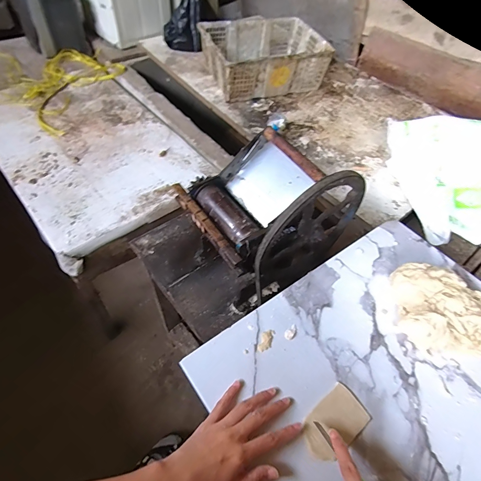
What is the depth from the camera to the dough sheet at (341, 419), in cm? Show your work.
Opposite edges: (357, 398), (310, 450)
Physical span across the line of sight ≈ 8.9 cm
Span in pixels = sqrt((357 - 310)^2 + (450 - 398)^2) = 70 px
Focal length ≈ 320 px
Distance from the camera = focal length * physical span / span in pixels = 320 * 8.9 / 70 = 40.7 cm
